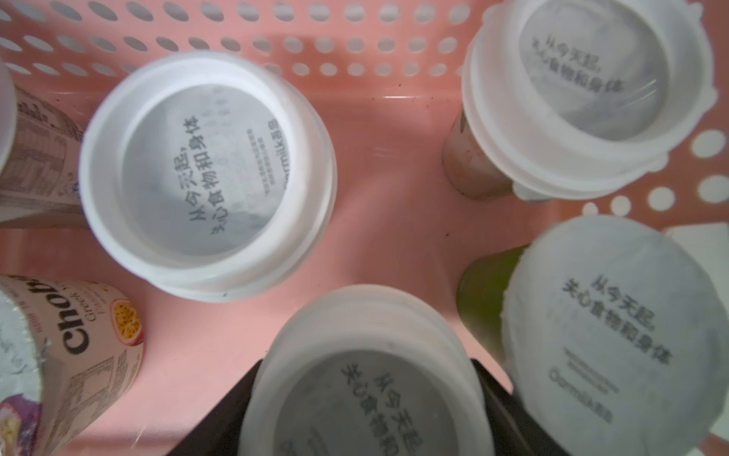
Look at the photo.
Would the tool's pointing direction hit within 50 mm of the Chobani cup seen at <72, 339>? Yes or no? No
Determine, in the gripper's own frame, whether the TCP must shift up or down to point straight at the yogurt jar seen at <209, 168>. Up
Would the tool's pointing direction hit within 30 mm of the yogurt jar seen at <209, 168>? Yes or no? No
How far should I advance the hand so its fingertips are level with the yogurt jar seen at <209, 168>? 17 mm
